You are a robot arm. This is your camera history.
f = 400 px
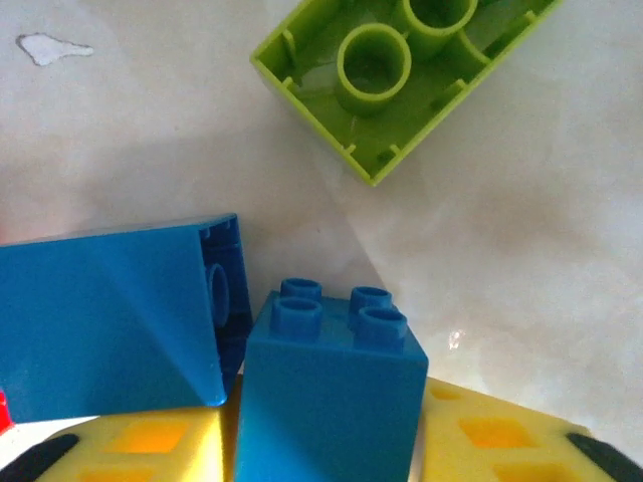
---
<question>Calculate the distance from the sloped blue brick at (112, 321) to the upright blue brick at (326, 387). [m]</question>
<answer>Estimated: 0.038 metres.</answer>
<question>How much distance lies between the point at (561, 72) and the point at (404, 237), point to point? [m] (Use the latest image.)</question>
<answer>Somewhere around 0.052 metres.</answer>
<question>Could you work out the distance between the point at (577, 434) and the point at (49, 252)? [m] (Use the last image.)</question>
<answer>About 0.092 metres.</answer>
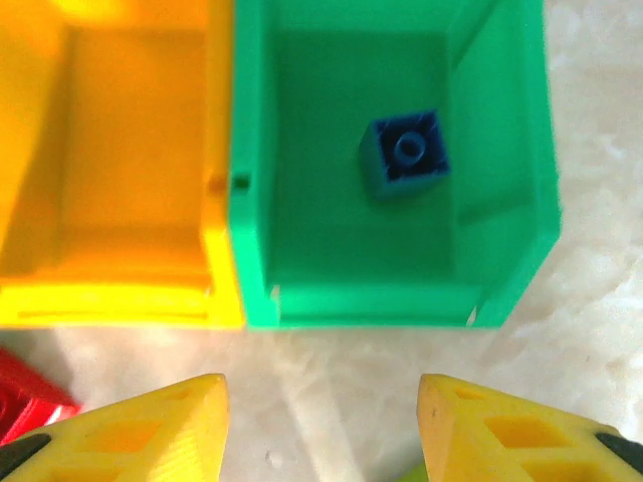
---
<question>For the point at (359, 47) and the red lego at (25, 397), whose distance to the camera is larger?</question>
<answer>It would be the point at (359, 47).</answer>
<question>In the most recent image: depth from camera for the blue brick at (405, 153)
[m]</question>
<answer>I'd estimate 0.188 metres.</answer>
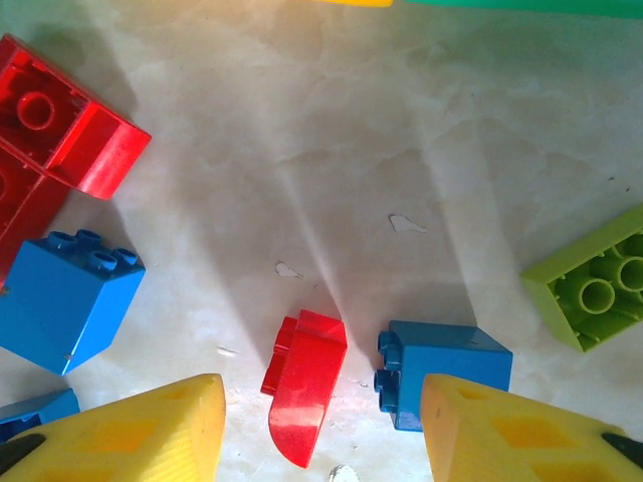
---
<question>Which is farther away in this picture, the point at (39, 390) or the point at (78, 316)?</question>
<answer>the point at (39, 390)</answer>
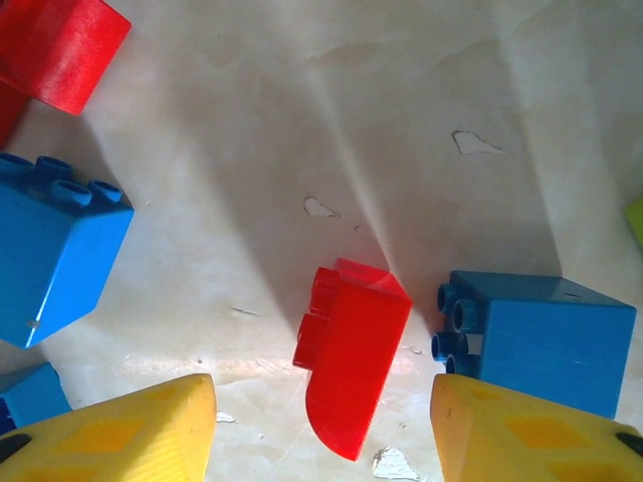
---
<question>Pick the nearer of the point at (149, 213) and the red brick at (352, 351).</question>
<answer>Should be the red brick at (352, 351).</answer>
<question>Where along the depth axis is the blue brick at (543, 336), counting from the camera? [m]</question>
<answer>About 0.101 metres from the camera.</answer>
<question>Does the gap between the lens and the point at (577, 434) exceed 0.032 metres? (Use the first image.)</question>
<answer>Yes</answer>
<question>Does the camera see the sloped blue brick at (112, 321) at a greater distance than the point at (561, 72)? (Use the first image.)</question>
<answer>No</answer>
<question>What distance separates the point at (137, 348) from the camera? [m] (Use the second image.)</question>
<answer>Depth: 0.215 metres.</answer>
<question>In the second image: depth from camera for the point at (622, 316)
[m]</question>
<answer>The camera is 0.219 metres from the point at (622, 316).</answer>
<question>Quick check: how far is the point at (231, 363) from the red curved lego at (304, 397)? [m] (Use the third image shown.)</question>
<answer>Best guess: 0.046 metres.</answer>
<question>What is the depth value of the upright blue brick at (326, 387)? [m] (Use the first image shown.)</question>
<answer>Close to 0.068 metres.</answer>
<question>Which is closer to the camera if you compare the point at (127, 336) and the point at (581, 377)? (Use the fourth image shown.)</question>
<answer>The closer one is the point at (581, 377).</answer>
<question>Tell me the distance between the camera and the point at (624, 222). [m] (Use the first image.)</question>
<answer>Somewhere near 0.095 metres.</answer>
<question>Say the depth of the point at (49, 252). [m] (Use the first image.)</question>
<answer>I'd say 0.065 metres.</answer>
